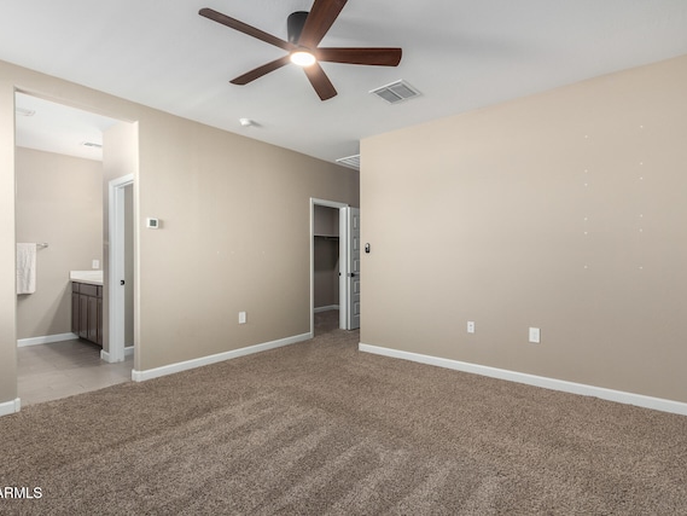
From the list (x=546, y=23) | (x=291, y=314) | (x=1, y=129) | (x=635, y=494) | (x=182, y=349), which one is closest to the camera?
(x=635, y=494)

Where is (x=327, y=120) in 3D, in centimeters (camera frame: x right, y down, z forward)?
(-17, -147, 403)

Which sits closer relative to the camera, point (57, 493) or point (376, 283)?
point (57, 493)

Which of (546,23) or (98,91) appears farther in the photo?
(98,91)

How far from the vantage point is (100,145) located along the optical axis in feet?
16.3

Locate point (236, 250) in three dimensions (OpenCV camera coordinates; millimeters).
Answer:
(-1273, -86, 4475)

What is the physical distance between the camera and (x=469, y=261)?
3.83 meters

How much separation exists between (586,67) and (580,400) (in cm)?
263

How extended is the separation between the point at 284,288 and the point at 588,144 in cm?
367

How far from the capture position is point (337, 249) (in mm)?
8554

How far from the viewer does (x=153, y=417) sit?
2.79 m

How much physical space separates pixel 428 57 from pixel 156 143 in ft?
8.76

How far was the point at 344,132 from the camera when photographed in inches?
174

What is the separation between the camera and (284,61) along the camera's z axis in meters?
2.37

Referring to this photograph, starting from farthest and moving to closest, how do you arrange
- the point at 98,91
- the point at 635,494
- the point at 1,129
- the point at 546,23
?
1. the point at 98,91
2. the point at 1,129
3. the point at 546,23
4. the point at 635,494

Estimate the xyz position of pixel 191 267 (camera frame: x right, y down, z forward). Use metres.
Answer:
(-1.62, 0.10, 4.02)

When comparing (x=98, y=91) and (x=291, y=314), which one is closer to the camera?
(x=98, y=91)

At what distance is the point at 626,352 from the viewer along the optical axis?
298cm

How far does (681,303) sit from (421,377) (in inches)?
82.7

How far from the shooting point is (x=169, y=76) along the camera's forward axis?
10.1 feet

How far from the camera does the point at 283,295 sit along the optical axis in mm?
5034

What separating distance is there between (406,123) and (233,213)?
2217mm

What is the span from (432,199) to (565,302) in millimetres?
1624
